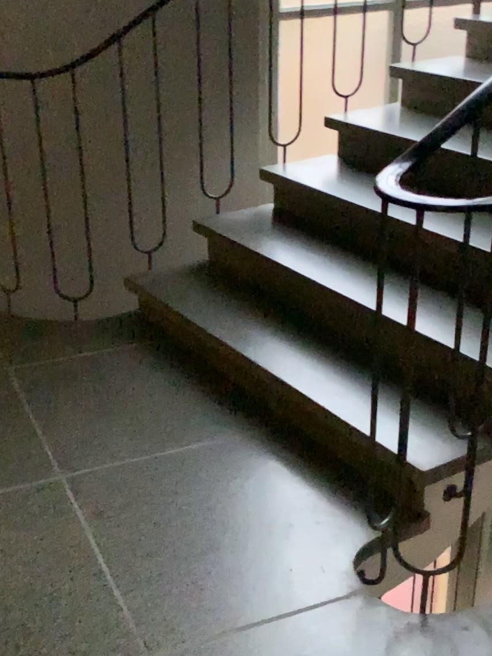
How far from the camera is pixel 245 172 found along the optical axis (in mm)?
3803

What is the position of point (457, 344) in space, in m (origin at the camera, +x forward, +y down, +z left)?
(2.16, 0.04, -0.49)

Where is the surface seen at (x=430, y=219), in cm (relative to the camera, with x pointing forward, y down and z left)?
(278, -32, -55)

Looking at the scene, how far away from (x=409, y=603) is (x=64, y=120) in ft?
7.65

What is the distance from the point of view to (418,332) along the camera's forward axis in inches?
92.7

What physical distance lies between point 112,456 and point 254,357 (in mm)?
518

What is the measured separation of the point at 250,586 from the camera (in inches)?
81.1

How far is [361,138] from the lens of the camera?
3.49 metres

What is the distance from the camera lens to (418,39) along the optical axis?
13.3ft

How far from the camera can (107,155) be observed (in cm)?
365

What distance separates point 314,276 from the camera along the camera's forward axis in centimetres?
294

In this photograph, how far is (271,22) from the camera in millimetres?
3481

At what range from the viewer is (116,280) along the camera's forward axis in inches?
139

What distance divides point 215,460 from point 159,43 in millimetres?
1839

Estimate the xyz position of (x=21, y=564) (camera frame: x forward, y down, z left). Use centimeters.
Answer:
(212, 56, 53)

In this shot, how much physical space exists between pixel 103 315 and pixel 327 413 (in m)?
1.29

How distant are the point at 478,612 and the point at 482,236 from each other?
1201mm
